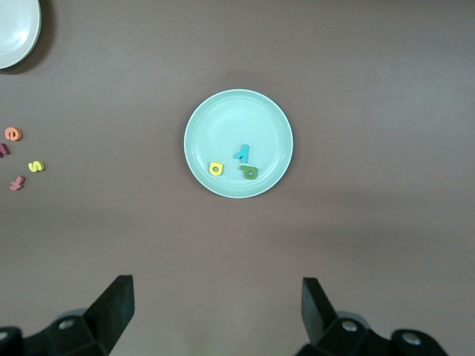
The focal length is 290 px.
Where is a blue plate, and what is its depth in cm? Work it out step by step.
Pixel: (238, 133)
Endpoints: (184, 143), (292, 143)
Size in pixels = 292 − 184 = 108 px
Actual size ≈ 19.8 cm
Distance from the camera = focal length × actual size ÷ size in pixels = 290 × 19.8 ÷ 108 = 53.2 cm
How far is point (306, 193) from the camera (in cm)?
56.4
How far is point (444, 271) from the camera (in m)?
0.587
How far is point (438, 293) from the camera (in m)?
0.596
